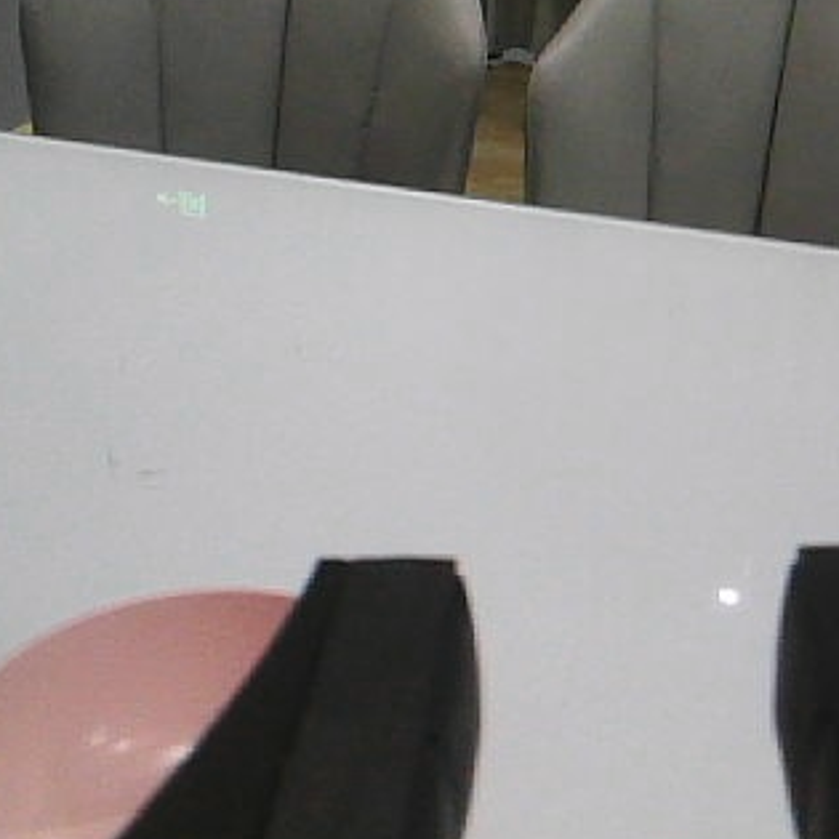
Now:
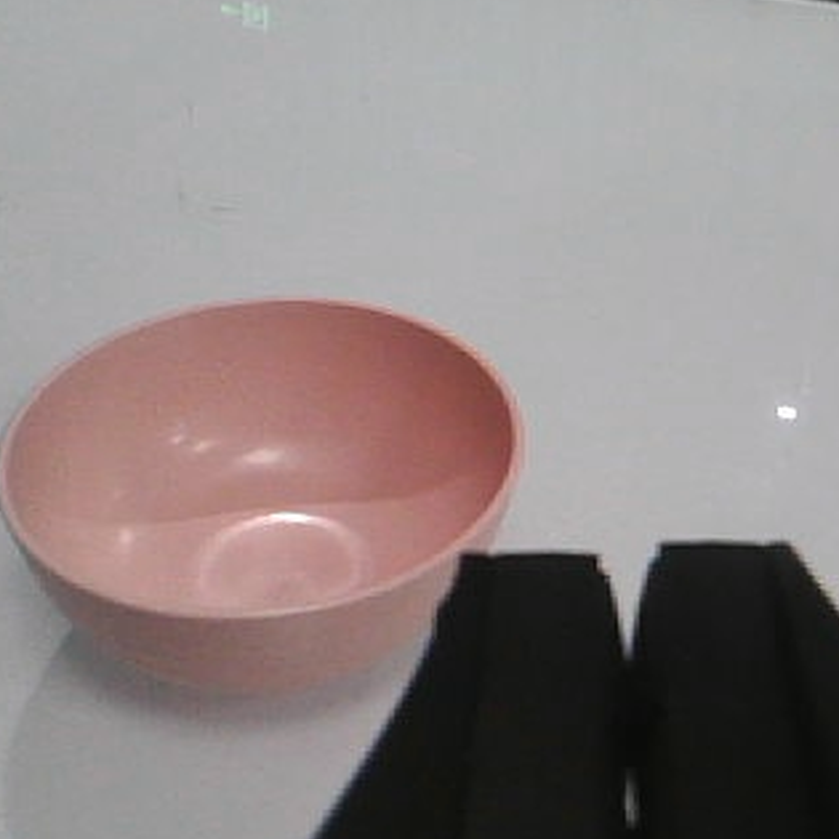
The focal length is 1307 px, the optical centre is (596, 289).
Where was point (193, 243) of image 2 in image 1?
[121, 511]
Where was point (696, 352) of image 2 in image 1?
[617, 612]
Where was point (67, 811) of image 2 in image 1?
out of view
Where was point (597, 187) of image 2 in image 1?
[522, 436]
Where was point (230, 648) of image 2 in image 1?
out of view
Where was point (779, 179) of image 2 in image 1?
[697, 422]
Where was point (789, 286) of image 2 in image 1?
[708, 536]
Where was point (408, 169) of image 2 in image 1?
[338, 421]
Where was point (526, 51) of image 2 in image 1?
[454, 293]
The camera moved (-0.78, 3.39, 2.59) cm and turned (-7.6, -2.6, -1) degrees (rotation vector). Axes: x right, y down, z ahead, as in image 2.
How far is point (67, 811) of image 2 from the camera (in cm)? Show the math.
Same point in image 1: out of view, so can't triangulate
Estimated depth ~ 31.8 cm
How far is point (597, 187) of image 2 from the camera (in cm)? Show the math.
Same point in image 1: (522, 436)
Lens distortion: small
Without the rotation = (522, 436) rotated by (7.6, 2.6, 1) degrees = (581, 261)
Disparity in y = 261 - 187 = 74 px
Pixels from centre = 261 - 289 = -28 px
Depth = (focal length * move down - pixels from centre * move ahead) / disparity = (1307 * 3.39 - (-28) * 2.59) / 74 = (4430.73 - (-72.52)) / 74 = 4503.25 / 74 = 60.9 cm
